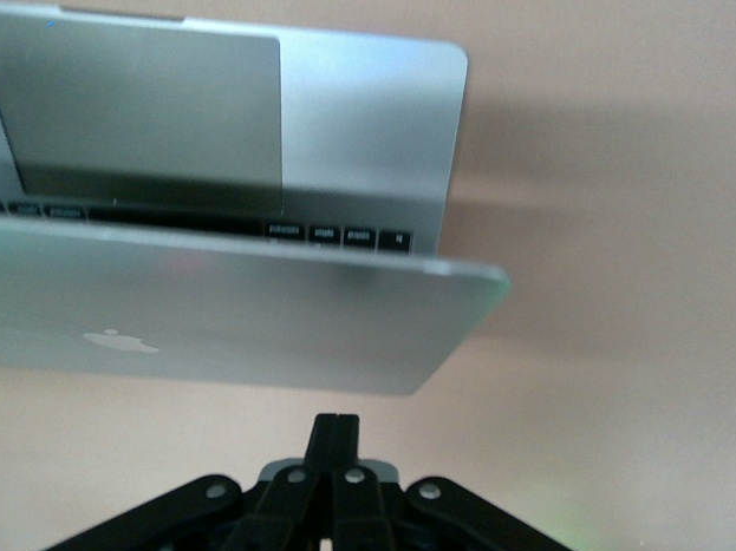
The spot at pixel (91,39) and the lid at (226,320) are 13.8 cm apart.
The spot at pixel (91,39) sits 20.1 cm from the camera.
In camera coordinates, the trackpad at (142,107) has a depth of 21.3 cm.
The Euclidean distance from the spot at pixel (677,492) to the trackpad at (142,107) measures 46.2 cm.
